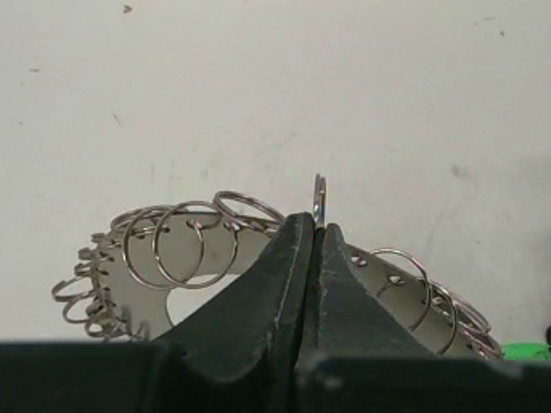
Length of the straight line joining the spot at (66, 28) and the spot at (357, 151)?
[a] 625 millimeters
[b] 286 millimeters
[b]
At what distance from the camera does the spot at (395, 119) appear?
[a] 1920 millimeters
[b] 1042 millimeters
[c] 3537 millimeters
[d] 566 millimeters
[d]
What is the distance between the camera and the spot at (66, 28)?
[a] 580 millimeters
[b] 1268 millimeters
[a]
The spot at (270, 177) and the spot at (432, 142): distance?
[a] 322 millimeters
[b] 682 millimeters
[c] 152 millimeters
[c]
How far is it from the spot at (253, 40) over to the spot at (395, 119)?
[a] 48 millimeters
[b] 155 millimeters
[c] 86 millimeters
[b]
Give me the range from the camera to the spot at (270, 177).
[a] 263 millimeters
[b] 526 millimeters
[b]
